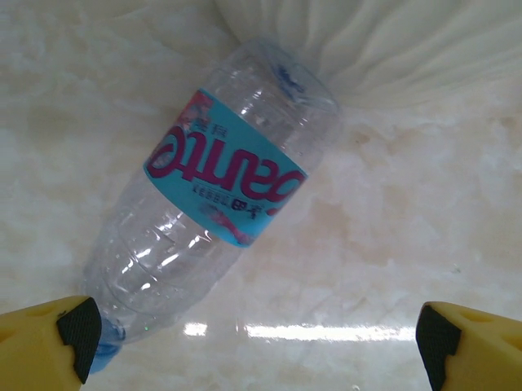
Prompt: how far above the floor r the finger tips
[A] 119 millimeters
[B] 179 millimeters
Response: A

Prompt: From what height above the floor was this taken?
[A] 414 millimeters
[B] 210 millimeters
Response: B

